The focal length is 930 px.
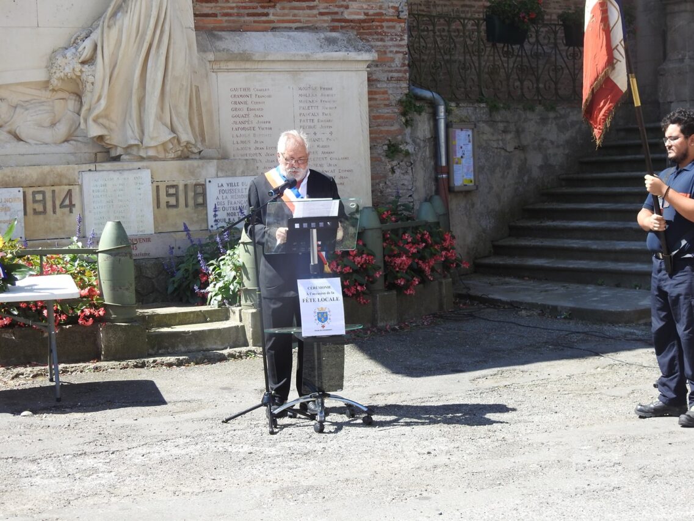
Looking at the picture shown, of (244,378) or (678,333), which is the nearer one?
(678,333)

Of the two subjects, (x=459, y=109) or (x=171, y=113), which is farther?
(x=459, y=109)

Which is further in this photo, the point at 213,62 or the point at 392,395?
the point at 213,62

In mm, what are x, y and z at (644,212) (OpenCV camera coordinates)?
(1913, -310, 5984)

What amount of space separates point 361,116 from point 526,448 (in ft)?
20.0

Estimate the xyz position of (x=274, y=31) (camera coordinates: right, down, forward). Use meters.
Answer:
(-0.82, -2.59, 10.56)

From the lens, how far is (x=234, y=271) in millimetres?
8672

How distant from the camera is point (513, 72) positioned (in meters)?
15.0

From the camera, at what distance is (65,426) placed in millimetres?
6082

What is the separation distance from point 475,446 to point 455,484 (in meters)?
0.68

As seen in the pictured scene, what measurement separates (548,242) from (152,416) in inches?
280

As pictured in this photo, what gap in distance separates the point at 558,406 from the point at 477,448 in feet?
3.72

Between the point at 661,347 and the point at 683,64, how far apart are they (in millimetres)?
8794

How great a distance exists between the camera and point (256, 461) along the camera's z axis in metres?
5.24

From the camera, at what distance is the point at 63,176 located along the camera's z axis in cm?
924

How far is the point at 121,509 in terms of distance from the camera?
4.53m

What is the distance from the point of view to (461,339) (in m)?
8.67

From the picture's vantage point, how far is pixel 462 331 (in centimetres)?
905

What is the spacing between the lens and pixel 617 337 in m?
8.55

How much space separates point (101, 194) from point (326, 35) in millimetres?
3234

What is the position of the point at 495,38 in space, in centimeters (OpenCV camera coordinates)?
(214, -319, 1341)

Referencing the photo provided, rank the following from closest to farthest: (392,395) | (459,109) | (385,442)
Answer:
(385,442), (392,395), (459,109)

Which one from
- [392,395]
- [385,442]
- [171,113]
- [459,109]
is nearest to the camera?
[385,442]
